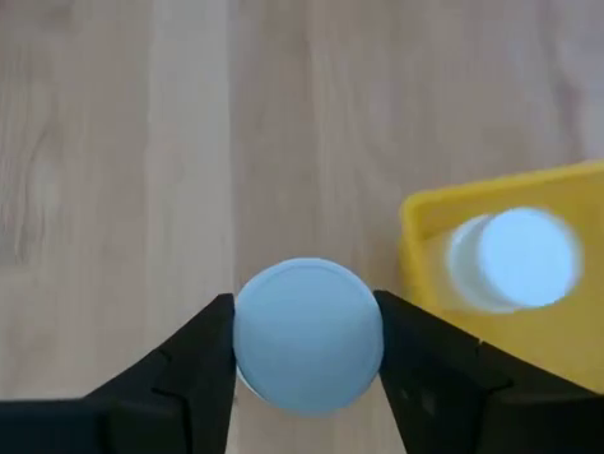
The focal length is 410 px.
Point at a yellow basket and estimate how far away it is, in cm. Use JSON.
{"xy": [594, 337], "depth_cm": 20.4}
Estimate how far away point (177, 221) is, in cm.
21.4
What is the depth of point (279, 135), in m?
0.222
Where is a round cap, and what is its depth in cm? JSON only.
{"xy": [307, 325], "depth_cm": 8.9}
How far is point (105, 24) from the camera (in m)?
0.233
